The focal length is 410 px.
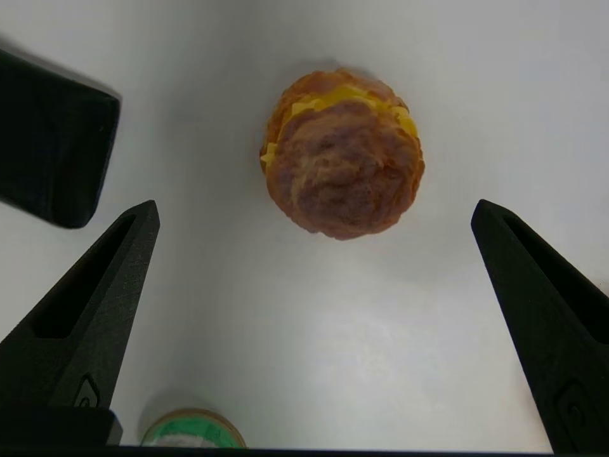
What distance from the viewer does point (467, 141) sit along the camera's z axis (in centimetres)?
22.4

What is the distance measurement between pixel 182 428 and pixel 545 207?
235 millimetres

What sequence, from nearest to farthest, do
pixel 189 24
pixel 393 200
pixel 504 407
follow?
1. pixel 393 200
2. pixel 189 24
3. pixel 504 407

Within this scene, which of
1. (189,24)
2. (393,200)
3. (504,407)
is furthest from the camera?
(504,407)

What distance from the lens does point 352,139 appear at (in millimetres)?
168

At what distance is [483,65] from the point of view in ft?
0.719

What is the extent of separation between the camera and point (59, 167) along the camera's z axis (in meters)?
0.199

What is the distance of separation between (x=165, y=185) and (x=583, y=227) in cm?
22.8

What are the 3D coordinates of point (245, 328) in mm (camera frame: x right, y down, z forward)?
(-34, 58, 235)

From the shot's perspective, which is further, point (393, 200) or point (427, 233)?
point (427, 233)

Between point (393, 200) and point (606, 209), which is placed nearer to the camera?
point (393, 200)

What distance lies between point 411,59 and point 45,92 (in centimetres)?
18.7

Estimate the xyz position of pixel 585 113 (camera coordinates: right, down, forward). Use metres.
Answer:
(0.145, -0.060, 0.222)

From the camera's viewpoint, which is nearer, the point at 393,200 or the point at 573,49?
the point at 393,200

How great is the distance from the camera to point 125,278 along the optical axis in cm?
9.1

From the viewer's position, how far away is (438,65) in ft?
0.718

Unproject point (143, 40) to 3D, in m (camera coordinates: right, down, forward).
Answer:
(-0.087, -0.101, 0.216)

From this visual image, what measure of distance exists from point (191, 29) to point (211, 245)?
0.117 meters

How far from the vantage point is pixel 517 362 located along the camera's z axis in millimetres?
238

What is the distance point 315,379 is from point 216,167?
0.436 feet

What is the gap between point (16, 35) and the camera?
214 mm

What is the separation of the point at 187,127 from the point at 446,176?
14.2cm

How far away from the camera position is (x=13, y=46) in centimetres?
21.3
